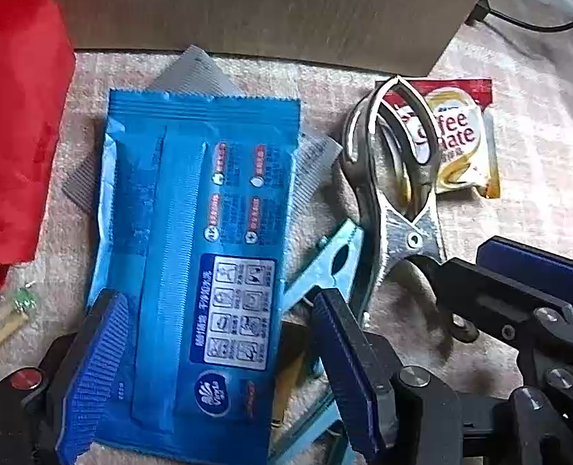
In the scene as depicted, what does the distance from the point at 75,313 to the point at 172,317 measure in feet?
0.10

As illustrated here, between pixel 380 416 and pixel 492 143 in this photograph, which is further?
pixel 492 143

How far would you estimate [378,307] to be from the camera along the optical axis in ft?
0.46

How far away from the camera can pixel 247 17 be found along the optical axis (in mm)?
126

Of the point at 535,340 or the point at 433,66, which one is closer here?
the point at 535,340

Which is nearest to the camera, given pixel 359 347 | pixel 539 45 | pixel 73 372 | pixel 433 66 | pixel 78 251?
pixel 73 372

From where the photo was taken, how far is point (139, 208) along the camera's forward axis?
0.11m

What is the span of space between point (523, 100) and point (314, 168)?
0.14 meters

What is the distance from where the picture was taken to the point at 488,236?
0.532ft

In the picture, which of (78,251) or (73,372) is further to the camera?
(78,251)

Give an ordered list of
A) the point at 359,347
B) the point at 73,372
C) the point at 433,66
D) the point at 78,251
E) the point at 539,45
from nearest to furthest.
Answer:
the point at 73,372 < the point at 359,347 < the point at 78,251 < the point at 433,66 < the point at 539,45

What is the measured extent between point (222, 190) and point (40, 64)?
0.210ft

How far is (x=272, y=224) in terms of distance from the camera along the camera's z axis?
0.385 feet

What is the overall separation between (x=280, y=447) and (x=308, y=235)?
70 mm

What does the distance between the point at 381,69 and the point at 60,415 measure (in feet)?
0.53

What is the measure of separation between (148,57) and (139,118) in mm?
33

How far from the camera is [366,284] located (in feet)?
0.42

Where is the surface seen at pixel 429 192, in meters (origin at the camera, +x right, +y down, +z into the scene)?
(0.050, -0.013, 0.138)

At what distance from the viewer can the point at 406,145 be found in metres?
0.14

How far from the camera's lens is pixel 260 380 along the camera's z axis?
0.366ft

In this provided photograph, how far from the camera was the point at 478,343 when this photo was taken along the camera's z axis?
151mm

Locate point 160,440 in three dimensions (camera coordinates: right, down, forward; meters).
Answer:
(-0.034, 0.062, 0.107)

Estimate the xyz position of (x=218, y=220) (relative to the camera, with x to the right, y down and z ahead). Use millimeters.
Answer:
(-19, -3, 116)
